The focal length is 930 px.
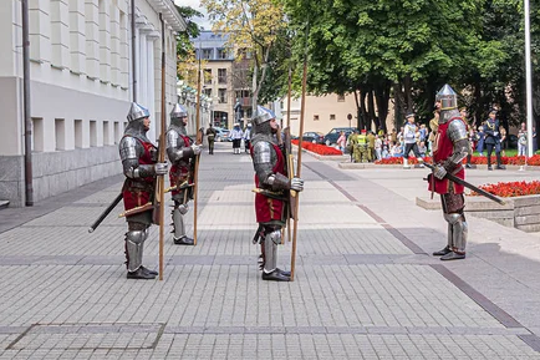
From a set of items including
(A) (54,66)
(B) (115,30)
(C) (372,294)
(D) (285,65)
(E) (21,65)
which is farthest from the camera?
(D) (285,65)

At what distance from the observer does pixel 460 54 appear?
45148mm

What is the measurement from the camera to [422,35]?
42.4 metres

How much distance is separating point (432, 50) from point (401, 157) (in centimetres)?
936

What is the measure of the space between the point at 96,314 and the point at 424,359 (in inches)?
119

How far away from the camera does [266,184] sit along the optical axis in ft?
30.4

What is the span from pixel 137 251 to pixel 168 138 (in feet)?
10.3

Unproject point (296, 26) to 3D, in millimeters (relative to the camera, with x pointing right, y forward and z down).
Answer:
(1376, 47529, -7871)

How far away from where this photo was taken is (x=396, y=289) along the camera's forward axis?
9105 mm

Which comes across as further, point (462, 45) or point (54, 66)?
point (462, 45)

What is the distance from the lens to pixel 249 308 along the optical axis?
8.21 m

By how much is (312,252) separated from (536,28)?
35.6m

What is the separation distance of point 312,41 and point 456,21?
282 inches

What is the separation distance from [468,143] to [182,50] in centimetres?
5032

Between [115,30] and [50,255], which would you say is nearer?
[50,255]

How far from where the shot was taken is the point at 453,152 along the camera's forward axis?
11.1 meters

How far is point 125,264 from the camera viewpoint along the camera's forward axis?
1075 centimetres

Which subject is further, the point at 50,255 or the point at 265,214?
the point at 50,255

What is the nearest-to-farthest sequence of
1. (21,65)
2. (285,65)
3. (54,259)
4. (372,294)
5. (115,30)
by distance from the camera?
1. (372,294)
2. (54,259)
3. (21,65)
4. (115,30)
5. (285,65)

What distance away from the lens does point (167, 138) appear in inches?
500

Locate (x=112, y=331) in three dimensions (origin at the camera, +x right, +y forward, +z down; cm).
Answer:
(-123, 726, 119)

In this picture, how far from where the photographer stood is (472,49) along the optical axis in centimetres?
4537

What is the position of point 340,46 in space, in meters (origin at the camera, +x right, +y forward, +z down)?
(3.33, 43.76, -6.30)
